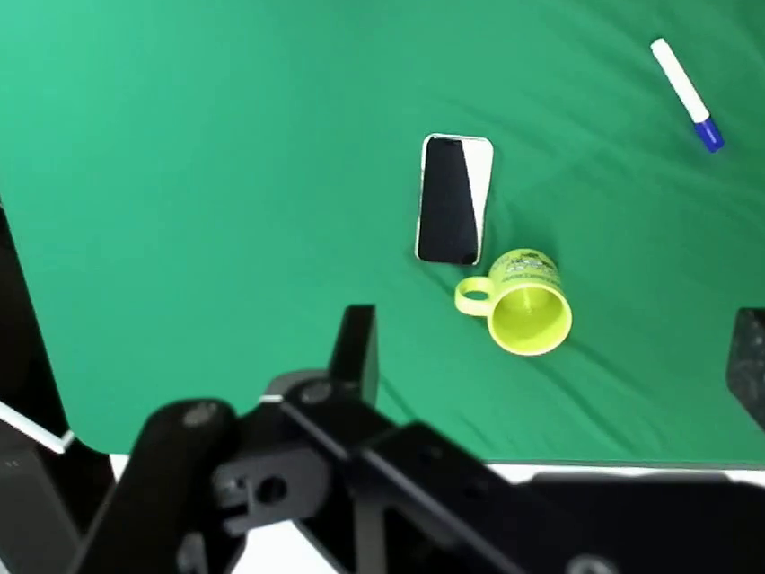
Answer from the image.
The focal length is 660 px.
In OpenGL-style texture coordinates with v = 0 at the bottom of the image, which has the smaller v, the yellow cup near (524, 307) or the marker near (704, 123)?
Answer: the yellow cup
To swap the places of the marker near (704, 123) and the dark phone near (449, 225), which way in the image must the marker near (704, 123) move, left or right?
Answer: left
If the picture were mirrored top-to-bottom, would the marker near (704, 123) then sit nearer the top edge than the dark phone near (449, 225)?
Answer: no
Suppose the dark phone near (449, 225) gets carried past the marker near (704, 123) to its far side. Would it go right or left across the image?
Answer: right
